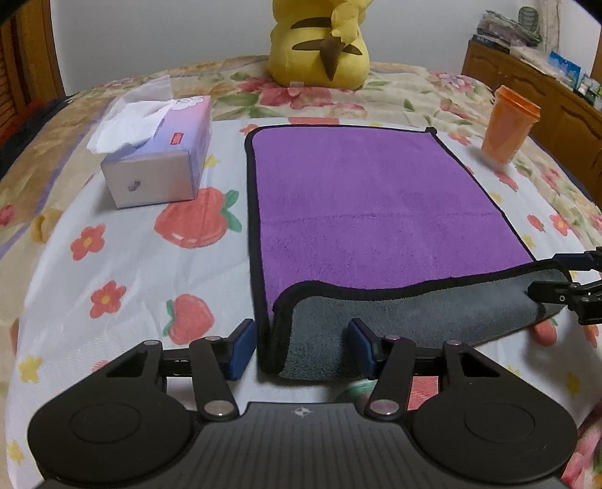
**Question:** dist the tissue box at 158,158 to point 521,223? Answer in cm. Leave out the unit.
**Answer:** 42.7

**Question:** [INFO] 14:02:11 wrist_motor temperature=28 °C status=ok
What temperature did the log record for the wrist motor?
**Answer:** The log recorded a wrist motor temperature of 28 °C.

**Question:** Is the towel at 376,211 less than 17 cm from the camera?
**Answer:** no

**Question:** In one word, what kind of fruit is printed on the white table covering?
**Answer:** Strawberries

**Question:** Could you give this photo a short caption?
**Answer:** Robot gripper near a partly folded towel

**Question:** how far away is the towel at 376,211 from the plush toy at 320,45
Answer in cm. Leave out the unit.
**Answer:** 44.5

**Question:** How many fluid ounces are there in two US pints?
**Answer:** Two US pints contain 32 US fluid ounces.

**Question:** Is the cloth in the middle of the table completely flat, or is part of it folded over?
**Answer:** One edge is folded over

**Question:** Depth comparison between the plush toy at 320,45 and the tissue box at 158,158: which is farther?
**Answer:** plush toy

